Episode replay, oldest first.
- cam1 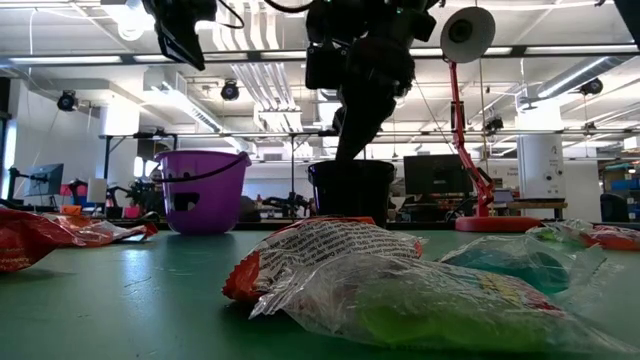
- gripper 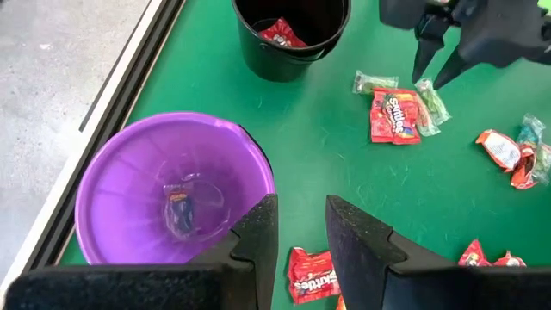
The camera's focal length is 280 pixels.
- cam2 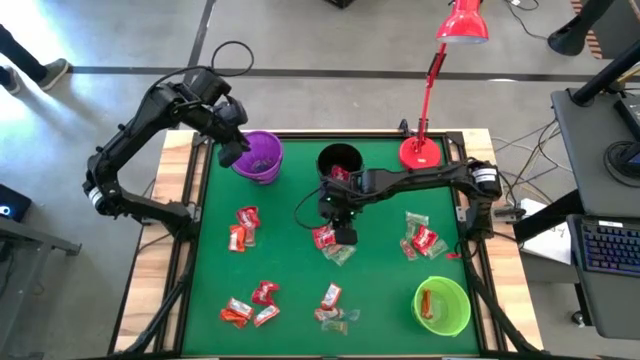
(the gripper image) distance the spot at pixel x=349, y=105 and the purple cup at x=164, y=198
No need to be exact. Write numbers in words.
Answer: thirty centimetres
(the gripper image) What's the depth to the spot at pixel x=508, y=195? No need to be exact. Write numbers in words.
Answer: forty-five centimetres
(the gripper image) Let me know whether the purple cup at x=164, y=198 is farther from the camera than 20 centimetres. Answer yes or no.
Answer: yes
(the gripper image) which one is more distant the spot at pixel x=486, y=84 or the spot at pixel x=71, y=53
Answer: the spot at pixel x=71, y=53
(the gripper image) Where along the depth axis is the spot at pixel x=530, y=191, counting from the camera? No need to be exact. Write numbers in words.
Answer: forty-six centimetres
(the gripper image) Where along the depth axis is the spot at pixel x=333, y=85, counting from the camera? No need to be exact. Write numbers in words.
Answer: forty-four centimetres
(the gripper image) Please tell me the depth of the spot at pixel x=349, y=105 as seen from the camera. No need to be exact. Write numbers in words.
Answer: forty-four centimetres
